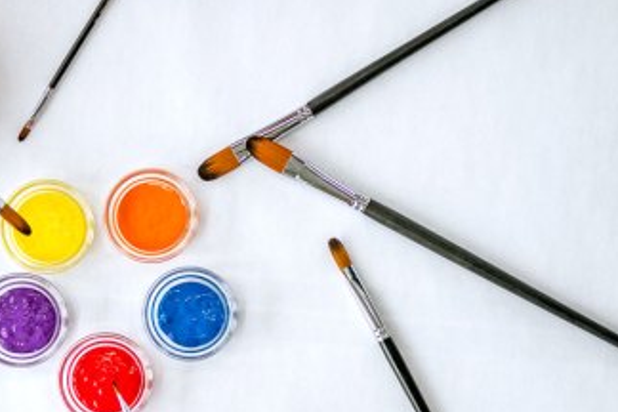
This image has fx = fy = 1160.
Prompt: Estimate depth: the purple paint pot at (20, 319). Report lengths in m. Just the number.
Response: 0.651

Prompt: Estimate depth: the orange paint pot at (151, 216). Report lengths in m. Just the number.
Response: 0.654

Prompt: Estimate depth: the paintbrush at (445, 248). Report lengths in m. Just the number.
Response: 0.638

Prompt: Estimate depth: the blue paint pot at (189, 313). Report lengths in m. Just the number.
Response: 0.650

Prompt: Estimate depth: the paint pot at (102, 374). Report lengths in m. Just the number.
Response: 0.650

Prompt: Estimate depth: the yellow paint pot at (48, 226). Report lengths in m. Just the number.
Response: 0.654

